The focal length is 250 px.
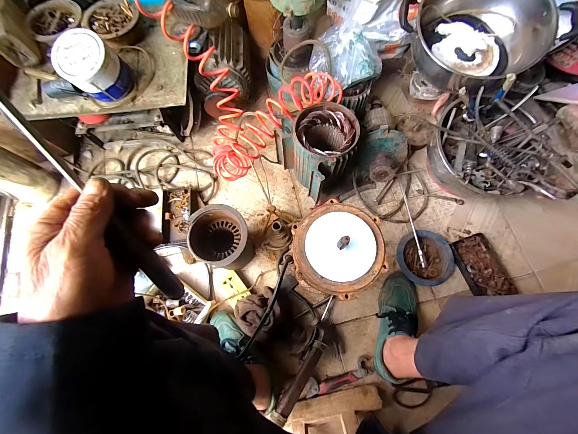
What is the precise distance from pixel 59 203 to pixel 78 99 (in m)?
0.690

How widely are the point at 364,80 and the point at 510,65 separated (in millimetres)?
453

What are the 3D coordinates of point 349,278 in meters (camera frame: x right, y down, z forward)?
(0.095, 0.096, 0.384)

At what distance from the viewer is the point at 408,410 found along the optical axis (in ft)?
1.997

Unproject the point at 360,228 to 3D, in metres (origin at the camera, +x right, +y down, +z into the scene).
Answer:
(0.117, 0.019, 0.403)

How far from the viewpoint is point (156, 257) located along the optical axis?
24.2 cm

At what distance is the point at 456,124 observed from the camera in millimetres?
770

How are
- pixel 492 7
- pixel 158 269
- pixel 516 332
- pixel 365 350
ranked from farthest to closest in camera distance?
pixel 492 7 > pixel 365 350 > pixel 516 332 > pixel 158 269

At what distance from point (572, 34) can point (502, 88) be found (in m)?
0.215

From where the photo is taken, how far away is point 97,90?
0.596 m

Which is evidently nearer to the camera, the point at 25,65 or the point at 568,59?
the point at 25,65

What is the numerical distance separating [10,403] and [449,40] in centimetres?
108.9

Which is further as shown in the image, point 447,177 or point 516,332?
point 447,177

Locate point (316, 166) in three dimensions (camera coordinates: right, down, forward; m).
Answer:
(0.068, -0.124, 0.609)

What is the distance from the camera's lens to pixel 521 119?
0.719m

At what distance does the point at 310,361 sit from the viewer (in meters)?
0.598

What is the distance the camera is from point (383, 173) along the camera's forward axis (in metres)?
0.690

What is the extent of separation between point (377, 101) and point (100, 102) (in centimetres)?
83.9

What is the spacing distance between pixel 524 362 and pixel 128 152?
107.3cm

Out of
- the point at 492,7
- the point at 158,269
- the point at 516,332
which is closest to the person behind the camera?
the point at 158,269

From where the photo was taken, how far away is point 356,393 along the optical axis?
0.602 metres

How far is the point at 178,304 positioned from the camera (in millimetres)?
664

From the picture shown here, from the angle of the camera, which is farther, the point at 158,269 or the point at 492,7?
the point at 492,7
